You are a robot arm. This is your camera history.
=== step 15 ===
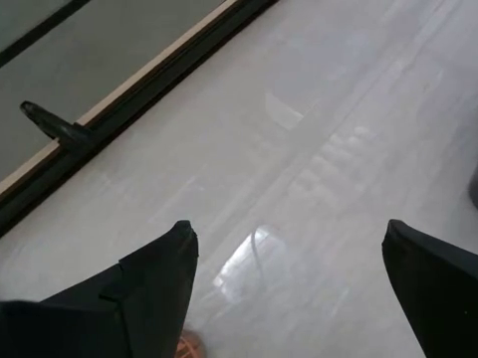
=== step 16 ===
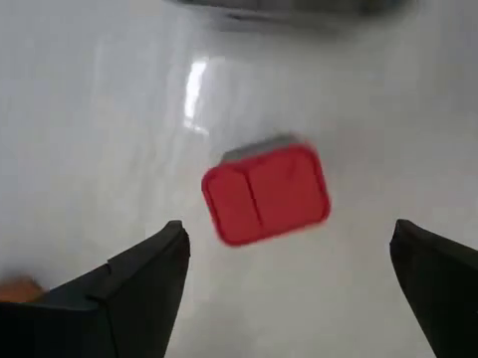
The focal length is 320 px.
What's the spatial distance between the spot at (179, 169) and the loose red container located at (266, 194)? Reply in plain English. I'd say 10.6 cm.
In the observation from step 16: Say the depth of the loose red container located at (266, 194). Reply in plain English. I'd estimate 17.4 cm.
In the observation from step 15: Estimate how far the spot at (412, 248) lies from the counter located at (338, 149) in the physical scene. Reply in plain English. About 23.9 cm apart.
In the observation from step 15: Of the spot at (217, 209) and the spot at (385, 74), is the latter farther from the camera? Yep
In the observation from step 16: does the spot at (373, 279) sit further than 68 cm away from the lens Nope
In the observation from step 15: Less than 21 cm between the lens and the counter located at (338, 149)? Nope
